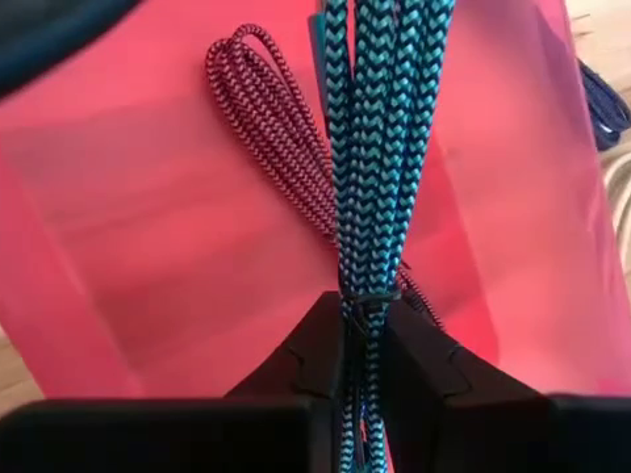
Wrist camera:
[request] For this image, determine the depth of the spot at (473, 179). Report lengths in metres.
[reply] 0.224 m.
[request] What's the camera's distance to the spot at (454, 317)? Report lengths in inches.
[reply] 8.7 in.
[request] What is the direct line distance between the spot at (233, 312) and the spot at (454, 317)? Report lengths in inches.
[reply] 4.7 in.
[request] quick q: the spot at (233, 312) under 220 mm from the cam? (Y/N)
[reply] Y.
